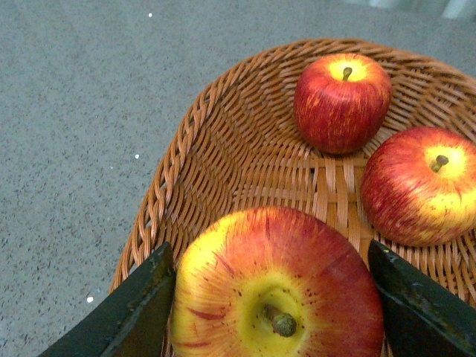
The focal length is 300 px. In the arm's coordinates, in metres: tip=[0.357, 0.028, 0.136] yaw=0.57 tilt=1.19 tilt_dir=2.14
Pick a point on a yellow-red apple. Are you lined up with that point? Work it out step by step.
Yellow-red apple: at (419, 186)
Spot straight below the gripper: (263, 245)
Gap right in the image ~ 0.094 m
Gap up in the image ~ 0.055 m
Image right, in the arm's axes = (cos(yaw), sin(yaw)) = (cos(0.57), sin(0.57)) = (0.842, 0.540)
Image up, in the arm's axes = (-sin(yaw), cos(yaw)) = (-0.540, 0.842)
Move = gap right * image right + gap up * image up = 0.094 * (0.842, 0.540) + 0.055 * (-0.540, 0.842) = (0.049, 0.097) m
New position = tip + move = (0.357, 0.028) + (0.049, 0.097) = (0.406, 0.125) m
Length of the move = sqrt(0.049**2 + 0.097**2) = 0.109 m
Lined up (within 0.02 m)? 0.109 >= 0.02, so no
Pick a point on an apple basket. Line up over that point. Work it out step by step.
Apple basket: at (239, 155)
Spot straight below the gripper: (263, 245)
Gap right in the image ~ -0.007 m
Gap up in the image ~ 0.124 m
Image right, in the arm's axes = (cos(yaw), sin(yaw)) = (cos(0.57), sin(0.57)) = (0.842, 0.540)
Image up, in the arm's axes = (-sin(yaw), cos(yaw)) = (-0.540, 0.842)
Move = gap right * image right + gap up * image up = -0.007 * (0.842, 0.540) + 0.124 * (-0.540, 0.842) = (-0.073, 0.101) m
New position = tip + move = (0.357, 0.028) + (-0.073, 0.101) = (0.284, 0.129) m
Length of the move = sqrt((-0.073)**2 + 0.101**2) = 0.125 m
Lined up before the move (within 0.02 m)? 0.125 >= 0.02, so no
